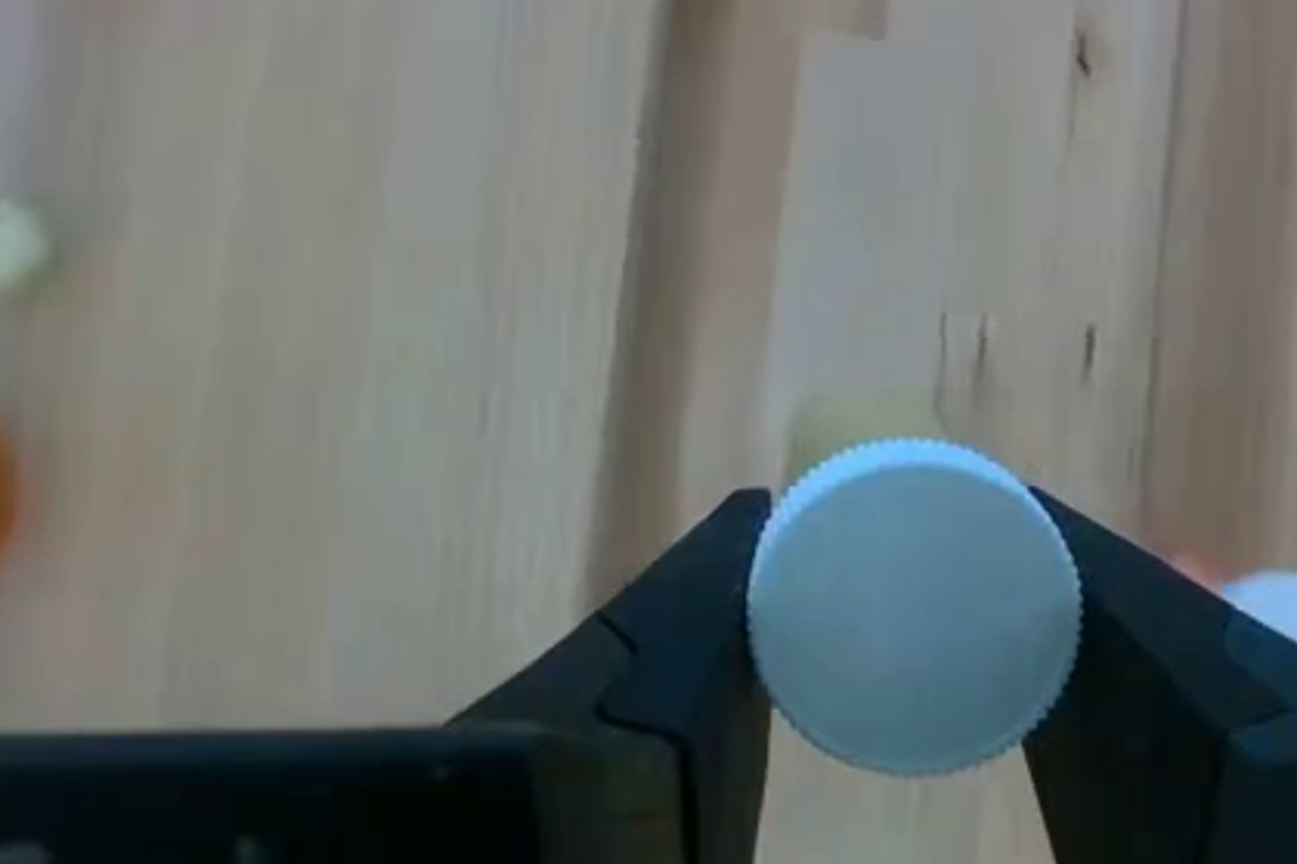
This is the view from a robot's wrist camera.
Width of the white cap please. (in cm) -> 2.6
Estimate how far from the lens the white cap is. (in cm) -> 7.9
